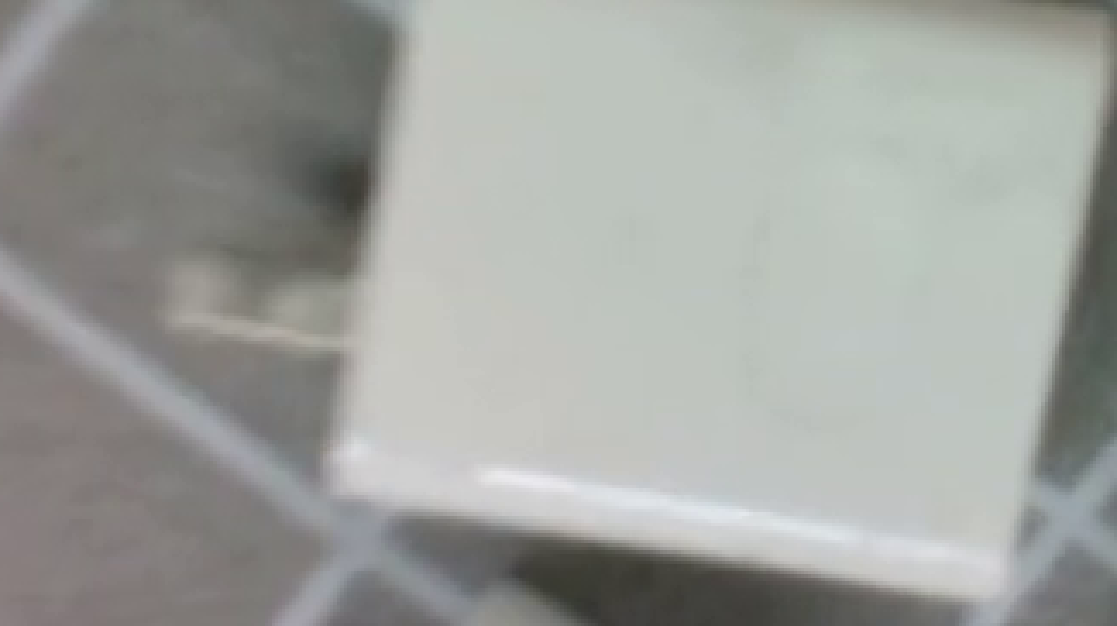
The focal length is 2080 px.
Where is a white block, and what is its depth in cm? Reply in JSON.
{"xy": [726, 232], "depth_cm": 16.0}
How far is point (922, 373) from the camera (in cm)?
16.2
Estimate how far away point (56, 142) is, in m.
0.19
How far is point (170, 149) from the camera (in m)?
0.19
